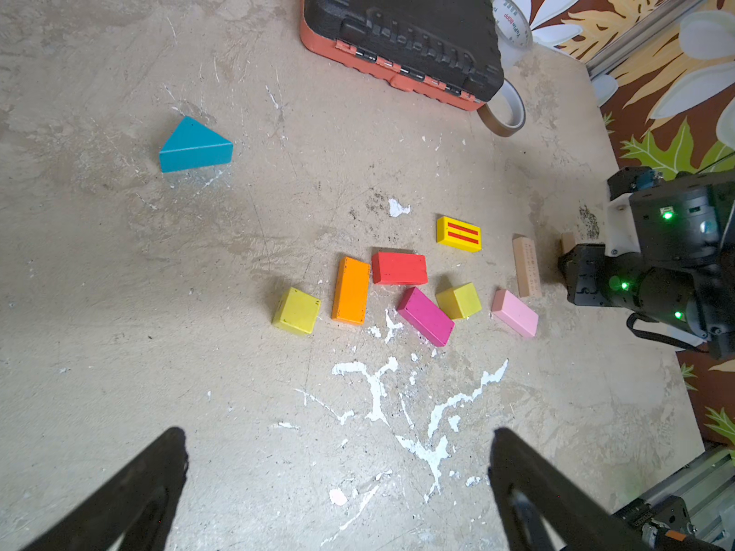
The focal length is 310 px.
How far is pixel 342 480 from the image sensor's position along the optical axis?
270mm

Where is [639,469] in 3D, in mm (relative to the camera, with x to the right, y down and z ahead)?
(376, 253, 475)

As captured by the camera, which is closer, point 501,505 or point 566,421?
point 501,505

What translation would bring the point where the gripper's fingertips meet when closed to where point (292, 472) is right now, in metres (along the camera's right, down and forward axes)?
(-0.052, 0.101, 0.158)

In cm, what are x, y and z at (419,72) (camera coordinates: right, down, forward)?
(6.0, -22.8, 37.8)

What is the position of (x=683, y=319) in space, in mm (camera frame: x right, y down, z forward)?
(262, 35, 288)

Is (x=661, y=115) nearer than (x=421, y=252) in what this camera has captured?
No

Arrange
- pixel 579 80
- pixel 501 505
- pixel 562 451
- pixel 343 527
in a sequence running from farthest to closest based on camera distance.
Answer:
pixel 579 80
pixel 562 451
pixel 343 527
pixel 501 505

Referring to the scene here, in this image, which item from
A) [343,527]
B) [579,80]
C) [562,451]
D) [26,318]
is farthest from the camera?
[579,80]

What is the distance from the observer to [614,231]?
1.243 feet

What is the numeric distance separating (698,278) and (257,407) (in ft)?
1.223

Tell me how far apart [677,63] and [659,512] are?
723 millimetres

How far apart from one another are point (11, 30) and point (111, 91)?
2.95 inches

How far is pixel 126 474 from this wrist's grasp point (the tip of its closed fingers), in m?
0.054

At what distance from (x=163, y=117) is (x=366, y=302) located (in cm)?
24.6

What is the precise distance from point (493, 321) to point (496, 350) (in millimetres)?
32

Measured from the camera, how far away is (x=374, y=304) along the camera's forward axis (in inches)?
12.68

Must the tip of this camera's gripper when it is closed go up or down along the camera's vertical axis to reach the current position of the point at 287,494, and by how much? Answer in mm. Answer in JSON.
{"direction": "down", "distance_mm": 115}

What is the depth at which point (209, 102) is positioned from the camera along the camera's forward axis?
0.920 ft

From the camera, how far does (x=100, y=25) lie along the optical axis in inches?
9.71

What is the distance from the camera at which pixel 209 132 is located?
245 mm

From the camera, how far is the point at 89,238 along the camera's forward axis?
214 mm

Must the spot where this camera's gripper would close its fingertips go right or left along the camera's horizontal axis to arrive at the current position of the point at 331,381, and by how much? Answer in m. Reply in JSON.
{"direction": "left", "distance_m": 0.024}

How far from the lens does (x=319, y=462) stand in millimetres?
263

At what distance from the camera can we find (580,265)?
0.381 m

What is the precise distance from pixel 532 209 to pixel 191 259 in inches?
18.39
